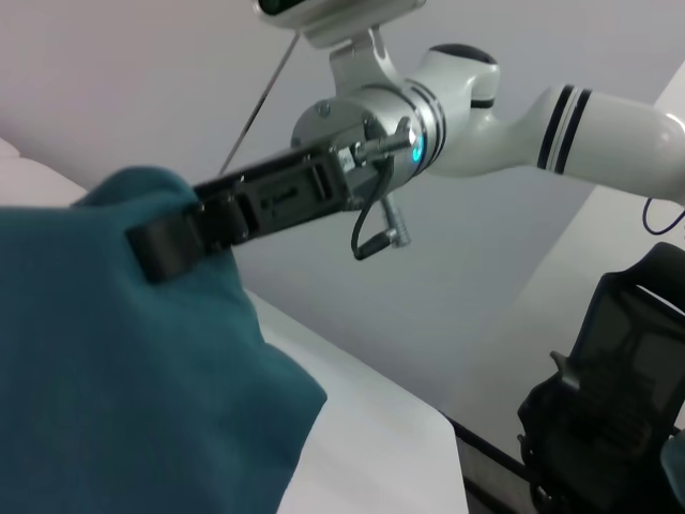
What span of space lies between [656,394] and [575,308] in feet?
2.368

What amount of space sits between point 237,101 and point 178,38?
0.097 metres

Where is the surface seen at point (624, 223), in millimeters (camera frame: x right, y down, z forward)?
(880, -117, 2000)

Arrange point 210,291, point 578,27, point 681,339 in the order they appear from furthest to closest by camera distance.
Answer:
1. point 681,339
2. point 578,27
3. point 210,291

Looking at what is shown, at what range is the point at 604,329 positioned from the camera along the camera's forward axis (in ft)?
4.725

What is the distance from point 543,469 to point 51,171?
3.954ft

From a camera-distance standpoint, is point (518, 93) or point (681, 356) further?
point (681, 356)

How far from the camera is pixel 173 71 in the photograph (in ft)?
2.527

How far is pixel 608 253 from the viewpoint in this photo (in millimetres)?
2030

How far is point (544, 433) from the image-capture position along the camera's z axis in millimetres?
1499

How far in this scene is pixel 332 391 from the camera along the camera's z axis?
651 mm

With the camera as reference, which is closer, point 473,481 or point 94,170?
point 94,170

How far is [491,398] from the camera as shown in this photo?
2175 millimetres

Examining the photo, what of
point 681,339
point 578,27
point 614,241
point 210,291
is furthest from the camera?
point 614,241

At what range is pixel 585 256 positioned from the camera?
2.049 m

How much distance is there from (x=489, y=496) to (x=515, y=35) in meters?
1.670

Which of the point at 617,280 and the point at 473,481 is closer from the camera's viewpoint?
the point at 617,280

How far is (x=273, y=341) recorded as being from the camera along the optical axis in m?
0.681

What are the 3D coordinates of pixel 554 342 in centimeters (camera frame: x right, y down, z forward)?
(70.4, 25.8, 209.9)

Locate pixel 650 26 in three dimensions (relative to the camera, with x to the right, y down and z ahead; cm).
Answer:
(33.7, -25.2, 70.4)

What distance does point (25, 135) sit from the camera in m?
0.806

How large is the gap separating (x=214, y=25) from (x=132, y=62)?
0.357 feet

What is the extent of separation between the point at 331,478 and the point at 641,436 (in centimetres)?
111.8
